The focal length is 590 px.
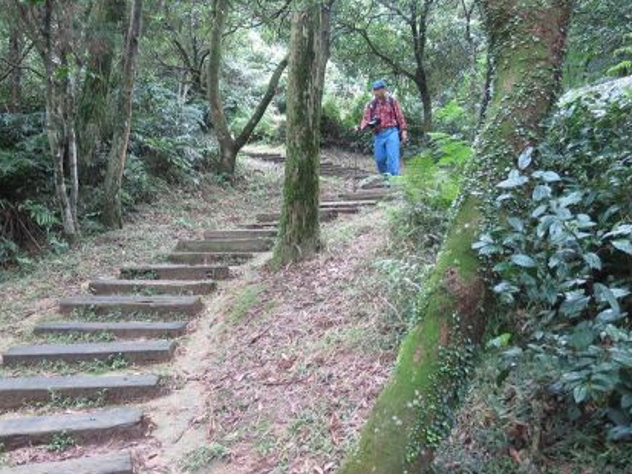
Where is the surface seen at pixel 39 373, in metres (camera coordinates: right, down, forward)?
(-2.39, 1.18, 4.89)

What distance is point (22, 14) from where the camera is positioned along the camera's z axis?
7.47 meters

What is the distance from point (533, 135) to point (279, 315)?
3.02 metres

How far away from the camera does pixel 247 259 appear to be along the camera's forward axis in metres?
7.55

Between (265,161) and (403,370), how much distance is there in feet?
45.2

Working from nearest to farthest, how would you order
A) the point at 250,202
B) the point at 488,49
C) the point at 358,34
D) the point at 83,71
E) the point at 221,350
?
the point at 488,49 < the point at 221,350 < the point at 83,71 < the point at 250,202 < the point at 358,34

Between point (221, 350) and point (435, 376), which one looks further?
point (221, 350)

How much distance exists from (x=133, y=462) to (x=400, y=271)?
7.82 feet

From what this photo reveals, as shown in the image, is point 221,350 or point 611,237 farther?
point 221,350

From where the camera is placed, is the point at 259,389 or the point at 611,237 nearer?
the point at 611,237

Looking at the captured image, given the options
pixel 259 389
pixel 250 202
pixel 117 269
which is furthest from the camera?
pixel 250 202

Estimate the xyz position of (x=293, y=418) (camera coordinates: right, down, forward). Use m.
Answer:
(-0.15, 1.19, 3.84)

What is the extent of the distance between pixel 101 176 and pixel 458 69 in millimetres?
9009

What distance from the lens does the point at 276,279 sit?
20.4ft

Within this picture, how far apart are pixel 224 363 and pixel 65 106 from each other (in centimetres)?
495

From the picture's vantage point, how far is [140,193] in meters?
10.3

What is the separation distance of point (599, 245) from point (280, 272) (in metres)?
3.88

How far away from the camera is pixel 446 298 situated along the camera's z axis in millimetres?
2814

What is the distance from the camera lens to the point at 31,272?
24.3ft

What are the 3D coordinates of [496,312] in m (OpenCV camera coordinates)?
(0.93, 0.39, 3.16)

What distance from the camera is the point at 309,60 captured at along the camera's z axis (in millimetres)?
6277

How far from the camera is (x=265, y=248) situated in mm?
7913

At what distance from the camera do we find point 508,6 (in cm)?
325
